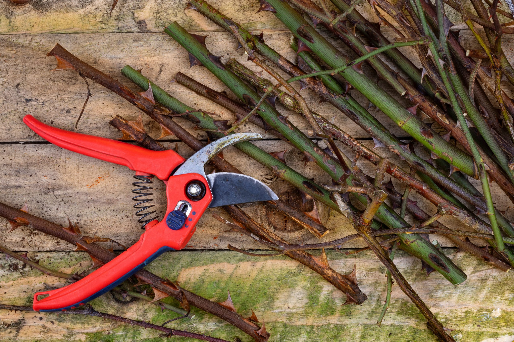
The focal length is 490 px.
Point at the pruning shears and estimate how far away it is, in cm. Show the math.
Location: (177, 209)
Endpoints: (33, 303), (259, 135)
Span in pixels = √((259 − 33)² + (303 − 135)²) = 282 px
Physical span ≈ 19.7 cm
Distance = focal length × physical span / span in pixels = 490 × 19.7 / 282 = 34.2 cm
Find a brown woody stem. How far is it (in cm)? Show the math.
Location: (293, 255)
Endpoints: (116, 123), (363, 300)
Span in pixels = √((363 − 116)² + (300 − 123)²) = 304 px
Physical span ≈ 23.0 cm
Distance = focal length × physical span / span in pixels = 490 × 23.0 / 304 = 37.1 cm
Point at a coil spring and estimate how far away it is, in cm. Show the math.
Location: (143, 201)
Endpoints: (142, 176), (144, 228)
Span in pixels = √((144 − 142)² + (228 − 176)²) = 52 px
Physical span ≈ 3.9 cm
Distance = focal length × physical span / span in pixels = 490 × 3.9 / 52 = 36.8 cm
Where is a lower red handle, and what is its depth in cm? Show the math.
Location: (139, 251)
Endpoints: (35, 310), (209, 190)
Span in pixels = √((209 − 35)² + (310 − 190)²) = 211 px
Physical span ≈ 14.8 cm
Distance = focal length × physical span / span in pixels = 490 × 14.8 / 211 = 34.4 cm
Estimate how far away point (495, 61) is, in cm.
34.9
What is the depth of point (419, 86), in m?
0.367
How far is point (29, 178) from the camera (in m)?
0.372
